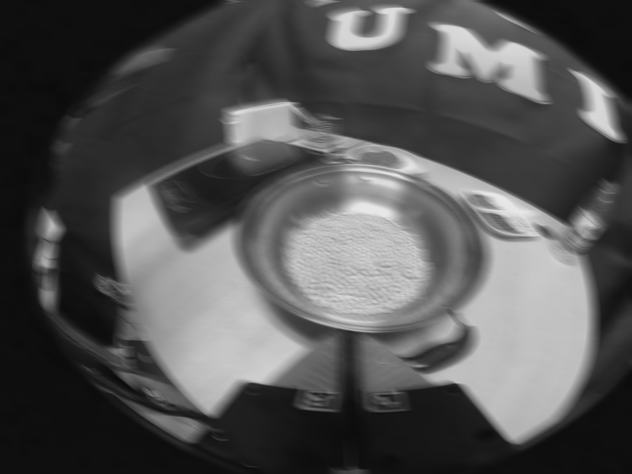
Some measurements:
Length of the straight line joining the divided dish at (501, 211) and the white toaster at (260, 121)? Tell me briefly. ~68.5cm
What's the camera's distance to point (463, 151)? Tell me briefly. Looks like 49.7cm.
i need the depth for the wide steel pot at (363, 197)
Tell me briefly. It's about 30.2cm away.
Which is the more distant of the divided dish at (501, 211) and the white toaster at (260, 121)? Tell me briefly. I think the white toaster.
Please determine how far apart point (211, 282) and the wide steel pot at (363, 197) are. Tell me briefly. I'd say 24.3cm.
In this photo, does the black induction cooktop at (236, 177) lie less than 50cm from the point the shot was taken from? yes
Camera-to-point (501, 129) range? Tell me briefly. That's 36.3cm.
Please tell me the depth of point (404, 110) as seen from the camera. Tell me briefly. 55.1cm, roughly.
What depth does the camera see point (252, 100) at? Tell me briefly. 82.7cm or so.
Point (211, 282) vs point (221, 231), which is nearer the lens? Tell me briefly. Point (211, 282) is closer to the camera.
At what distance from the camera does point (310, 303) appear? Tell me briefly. Roughly 20.2cm from the viewpoint.
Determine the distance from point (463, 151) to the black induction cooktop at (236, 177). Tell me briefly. Roughly 62.6cm in a straight line.
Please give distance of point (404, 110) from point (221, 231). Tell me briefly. My estimate is 67.1cm.
